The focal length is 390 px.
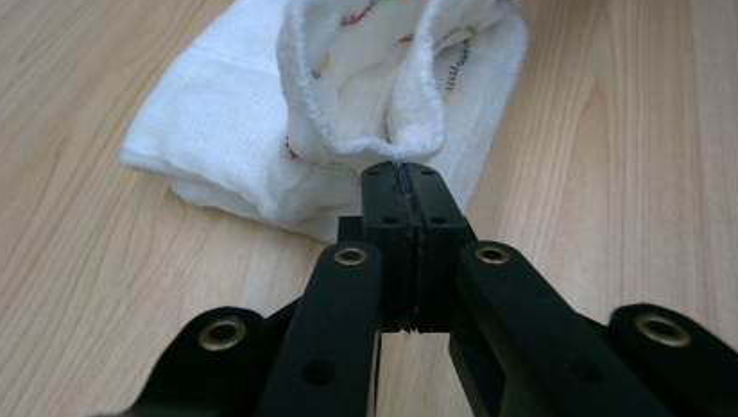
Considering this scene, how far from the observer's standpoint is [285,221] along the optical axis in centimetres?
13.1

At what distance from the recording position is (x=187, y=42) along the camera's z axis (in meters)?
0.207

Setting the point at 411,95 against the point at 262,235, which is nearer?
the point at 411,95

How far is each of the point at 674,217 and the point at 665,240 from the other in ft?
0.035

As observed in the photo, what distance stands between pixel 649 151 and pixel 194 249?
183 mm

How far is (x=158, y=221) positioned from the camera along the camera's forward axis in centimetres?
15.9

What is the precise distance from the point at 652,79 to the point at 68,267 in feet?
0.840

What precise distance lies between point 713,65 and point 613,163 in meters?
0.072

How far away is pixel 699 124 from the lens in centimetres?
15.5

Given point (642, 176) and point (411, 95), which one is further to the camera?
point (642, 176)

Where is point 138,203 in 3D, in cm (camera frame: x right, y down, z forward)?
(-9.8, -0.2, 16.4)

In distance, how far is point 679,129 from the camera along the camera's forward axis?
0.507 feet

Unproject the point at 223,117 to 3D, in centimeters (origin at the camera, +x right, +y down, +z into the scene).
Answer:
(-5.4, -3.4, 14.2)

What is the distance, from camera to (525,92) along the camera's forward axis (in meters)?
0.170

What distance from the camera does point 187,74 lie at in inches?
5.87

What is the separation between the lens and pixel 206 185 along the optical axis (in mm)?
145

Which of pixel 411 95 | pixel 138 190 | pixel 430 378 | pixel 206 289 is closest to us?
pixel 411 95

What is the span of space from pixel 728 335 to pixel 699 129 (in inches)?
3.20

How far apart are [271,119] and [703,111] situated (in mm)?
173

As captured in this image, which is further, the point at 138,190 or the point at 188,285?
the point at 138,190

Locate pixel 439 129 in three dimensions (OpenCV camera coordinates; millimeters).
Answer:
(18, -20, 98)

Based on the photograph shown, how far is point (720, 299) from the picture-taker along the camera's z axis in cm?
12.5

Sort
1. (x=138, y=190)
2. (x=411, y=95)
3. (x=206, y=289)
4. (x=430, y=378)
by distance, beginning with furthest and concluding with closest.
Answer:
(x=138, y=190) → (x=206, y=289) → (x=430, y=378) → (x=411, y=95)
